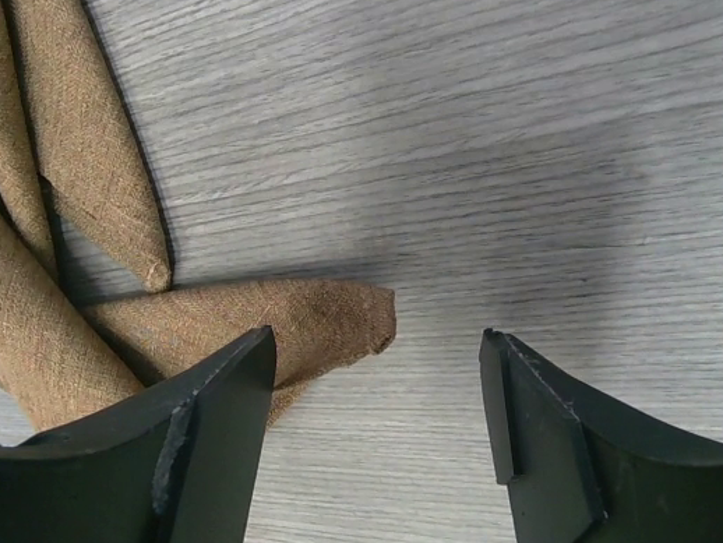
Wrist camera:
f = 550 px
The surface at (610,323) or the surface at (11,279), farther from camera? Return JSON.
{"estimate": "surface at (11,279)"}
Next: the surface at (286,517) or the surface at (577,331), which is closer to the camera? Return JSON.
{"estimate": "surface at (577,331)"}
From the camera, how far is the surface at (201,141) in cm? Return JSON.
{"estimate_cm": 18.1}
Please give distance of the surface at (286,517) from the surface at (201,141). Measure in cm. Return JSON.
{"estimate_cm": 14.5}
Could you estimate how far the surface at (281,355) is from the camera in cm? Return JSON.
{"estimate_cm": 17.2}
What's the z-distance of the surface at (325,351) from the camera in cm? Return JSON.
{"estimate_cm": 16.6}
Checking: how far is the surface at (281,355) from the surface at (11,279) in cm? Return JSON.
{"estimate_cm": 10.2}
